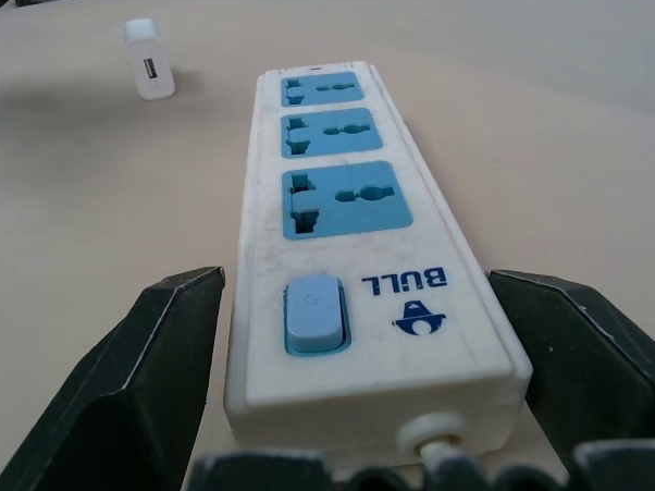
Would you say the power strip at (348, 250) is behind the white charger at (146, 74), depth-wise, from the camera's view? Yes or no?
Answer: no
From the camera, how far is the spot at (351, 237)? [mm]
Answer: 100 millimetres
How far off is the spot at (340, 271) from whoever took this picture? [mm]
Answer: 92 millimetres
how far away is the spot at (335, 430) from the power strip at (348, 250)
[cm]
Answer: 3.7 centimetres
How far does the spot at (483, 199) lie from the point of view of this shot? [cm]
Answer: 15.7 centimetres
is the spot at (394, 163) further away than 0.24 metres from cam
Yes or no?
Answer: no
